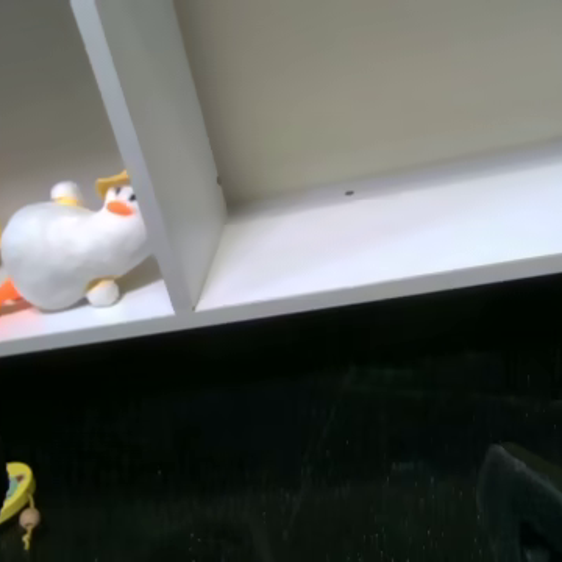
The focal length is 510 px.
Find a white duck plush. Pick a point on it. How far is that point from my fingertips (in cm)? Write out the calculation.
Where the fingertips would meet: pixel (250, 443), depth ≈ 9.9 cm
White duck plush: pixel (72, 247), depth ≈ 34.0 cm
Forward = object depth - fingertip depth = 34.0 - 9.9 = 24.1 cm
Right of the fingertips ≈ -11.8 cm
Down from the fingertips ≈ -5.6 cm
Straight-line distance = √(forward² + right² + down²) = √(24.1² + (-11.8)² + (-5.6)²) = 27.4 cm
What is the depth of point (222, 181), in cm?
48.7
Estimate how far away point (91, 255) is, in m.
0.342
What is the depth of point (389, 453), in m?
0.300
